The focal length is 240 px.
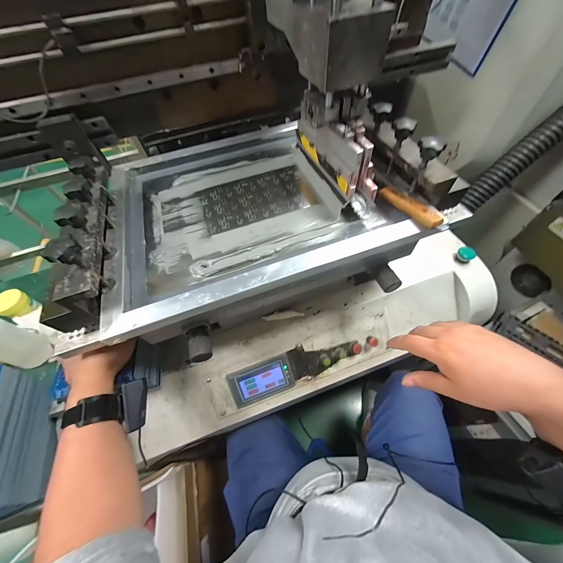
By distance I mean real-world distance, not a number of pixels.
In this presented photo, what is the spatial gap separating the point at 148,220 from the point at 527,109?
1055 millimetres

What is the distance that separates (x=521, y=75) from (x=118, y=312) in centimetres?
112.1

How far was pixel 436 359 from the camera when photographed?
0.281m

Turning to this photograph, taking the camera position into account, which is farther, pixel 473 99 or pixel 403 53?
pixel 473 99

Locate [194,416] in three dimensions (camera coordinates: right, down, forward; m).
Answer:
(-0.190, 0.297, 0.525)

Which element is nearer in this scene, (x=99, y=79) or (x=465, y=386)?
(x=465, y=386)

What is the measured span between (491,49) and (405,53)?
33.9 centimetres

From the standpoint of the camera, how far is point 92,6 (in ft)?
1.296

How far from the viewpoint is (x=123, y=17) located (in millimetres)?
393

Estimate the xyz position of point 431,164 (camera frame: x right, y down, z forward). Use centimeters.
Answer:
(22.8, -17.7, 36.4)

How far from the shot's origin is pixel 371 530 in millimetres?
278

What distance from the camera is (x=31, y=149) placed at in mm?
472

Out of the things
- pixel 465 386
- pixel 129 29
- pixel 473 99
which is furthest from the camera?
pixel 473 99

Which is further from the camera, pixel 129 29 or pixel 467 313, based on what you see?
pixel 467 313

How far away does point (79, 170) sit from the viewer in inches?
14.67

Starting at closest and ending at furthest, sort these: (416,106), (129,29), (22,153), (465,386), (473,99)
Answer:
(465,386), (129,29), (22,153), (473,99), (416,106)

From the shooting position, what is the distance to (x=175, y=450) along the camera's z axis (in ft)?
1.636

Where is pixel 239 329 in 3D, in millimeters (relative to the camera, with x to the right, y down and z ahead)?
(-94, 107, 533)

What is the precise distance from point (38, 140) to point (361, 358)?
81.3cm

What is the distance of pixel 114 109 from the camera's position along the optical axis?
18.68 inches

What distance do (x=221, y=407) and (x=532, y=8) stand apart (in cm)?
120.3

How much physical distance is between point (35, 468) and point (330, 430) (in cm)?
100.0

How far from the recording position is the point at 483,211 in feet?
3.450
